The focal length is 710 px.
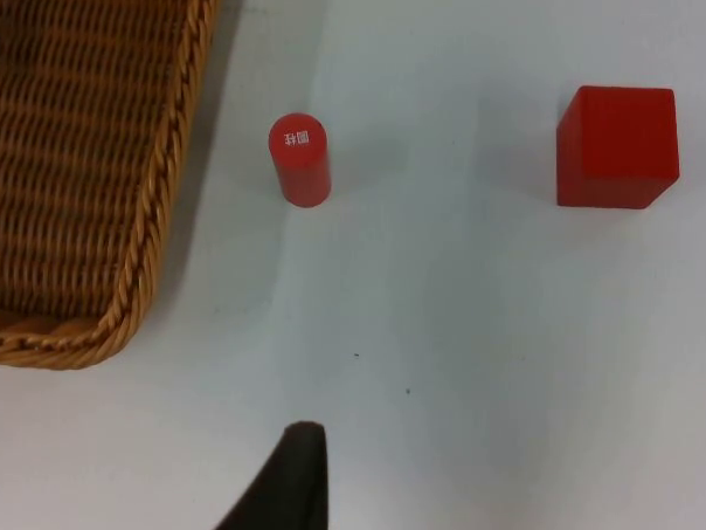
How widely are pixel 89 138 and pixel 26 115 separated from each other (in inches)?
1.63

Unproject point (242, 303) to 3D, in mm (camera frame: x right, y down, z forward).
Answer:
(-62, 22, 397)

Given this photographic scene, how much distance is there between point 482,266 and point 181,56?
0.640ft

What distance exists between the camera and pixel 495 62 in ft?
1.434

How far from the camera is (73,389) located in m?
0.386

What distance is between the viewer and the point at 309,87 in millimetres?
436

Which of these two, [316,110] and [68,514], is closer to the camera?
[68,514]

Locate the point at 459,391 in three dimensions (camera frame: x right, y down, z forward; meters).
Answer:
(0.057, 0.068, 0.380)

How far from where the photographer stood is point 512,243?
15.88 inches

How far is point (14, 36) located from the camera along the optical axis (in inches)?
17.25

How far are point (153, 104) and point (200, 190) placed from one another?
0.196 feet

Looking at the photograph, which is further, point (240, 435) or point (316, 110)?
point (316, 110)

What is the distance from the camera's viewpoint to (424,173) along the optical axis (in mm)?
417

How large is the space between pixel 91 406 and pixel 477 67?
296 millimetres

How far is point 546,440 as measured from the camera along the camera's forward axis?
1.219 feet

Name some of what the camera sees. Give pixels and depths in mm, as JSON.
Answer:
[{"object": "red cube", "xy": [617, 146], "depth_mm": 364}]

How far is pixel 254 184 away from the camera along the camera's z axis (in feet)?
1.372

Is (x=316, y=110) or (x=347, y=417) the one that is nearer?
(x=347, y=417)
